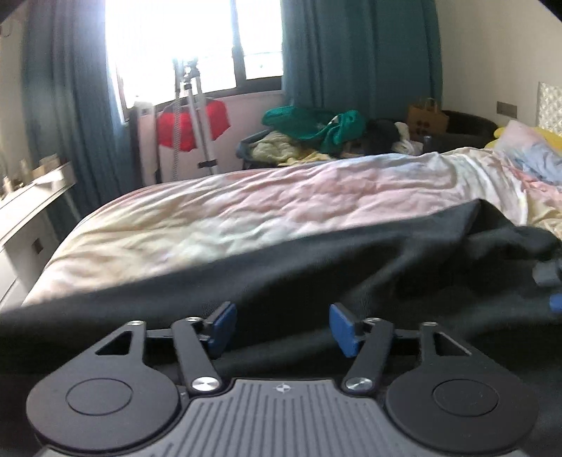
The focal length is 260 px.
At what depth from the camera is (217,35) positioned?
1.38 m

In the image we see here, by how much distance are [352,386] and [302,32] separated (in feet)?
6.14

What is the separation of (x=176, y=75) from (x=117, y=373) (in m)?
1.28

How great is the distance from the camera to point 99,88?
1179 millimetres

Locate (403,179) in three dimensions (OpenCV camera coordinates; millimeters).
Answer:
(279, -160, 558)

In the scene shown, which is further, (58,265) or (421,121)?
(421,121)

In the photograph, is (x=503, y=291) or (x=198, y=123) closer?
(x=503, y=291)

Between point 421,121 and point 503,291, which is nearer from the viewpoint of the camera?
point 503,291

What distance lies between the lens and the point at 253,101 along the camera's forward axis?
1571mm

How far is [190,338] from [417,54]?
235.4 centimetres

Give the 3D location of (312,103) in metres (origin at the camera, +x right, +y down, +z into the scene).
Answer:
(0.192, -0.959, 1.569)

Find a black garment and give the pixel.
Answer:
(316, 274)

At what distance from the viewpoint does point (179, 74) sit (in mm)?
933

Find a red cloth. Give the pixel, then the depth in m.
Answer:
(191, 123), 1.127 m

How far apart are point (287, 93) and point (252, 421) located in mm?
1800

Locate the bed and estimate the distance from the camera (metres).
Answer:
[281,207], 0.483 metres

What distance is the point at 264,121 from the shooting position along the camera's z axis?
4.803 ft

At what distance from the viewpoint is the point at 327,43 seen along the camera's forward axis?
1342 mm

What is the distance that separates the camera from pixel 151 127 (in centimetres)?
101.2

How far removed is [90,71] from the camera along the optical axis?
1.09 metres

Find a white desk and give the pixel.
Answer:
(24, 207)
